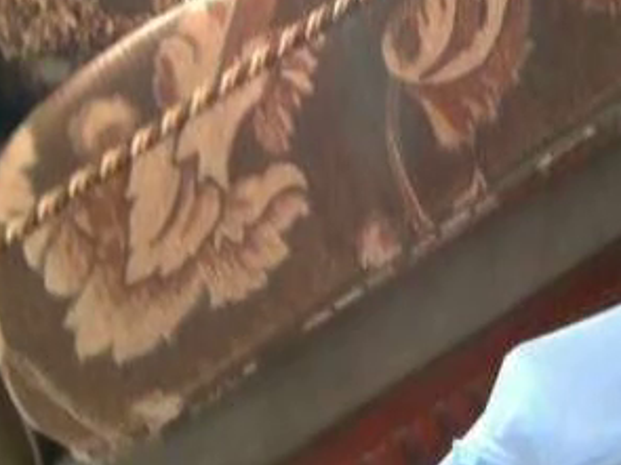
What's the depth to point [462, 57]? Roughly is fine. around 550 millimeters
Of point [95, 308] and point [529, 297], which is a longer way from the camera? point [529, 297]
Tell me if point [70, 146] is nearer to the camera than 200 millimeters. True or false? false
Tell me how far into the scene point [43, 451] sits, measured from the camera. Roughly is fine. around 606 millimeters
